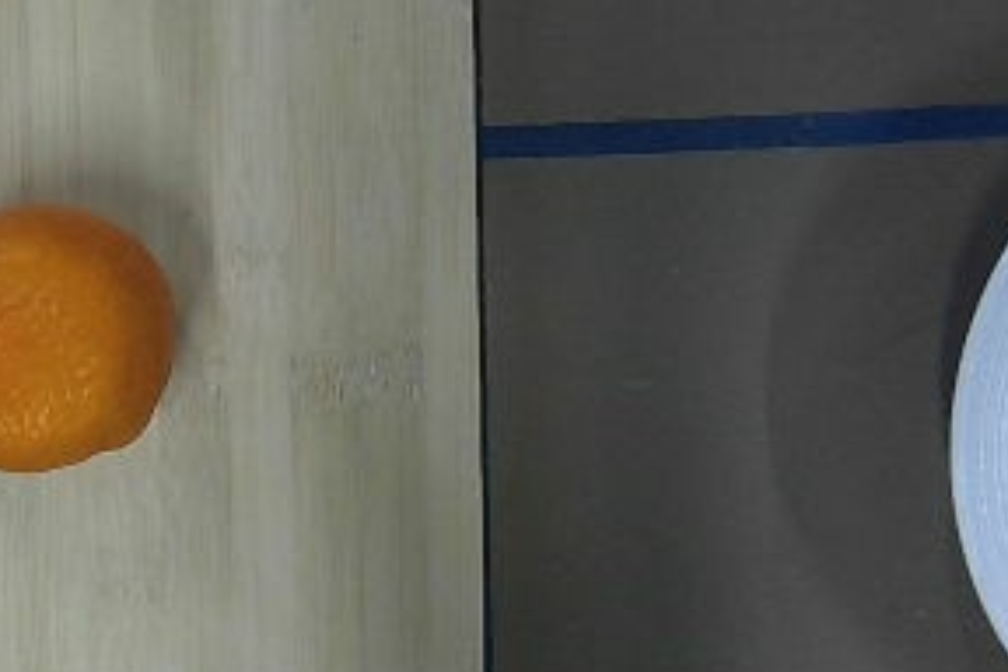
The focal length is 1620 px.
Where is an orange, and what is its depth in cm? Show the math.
Position in the image: (40, 341)
Endpoints: (42, 204), (42, 470)
Apparent span = 470 − 204 = 266 px
True span ≈ 7.0 cm
Depth = focal length × true span / apparent span = 1620 × 7.0 / 266 = 42.6 cm
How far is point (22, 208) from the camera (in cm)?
43.8
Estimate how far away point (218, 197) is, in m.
0.465
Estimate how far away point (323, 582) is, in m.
0.476
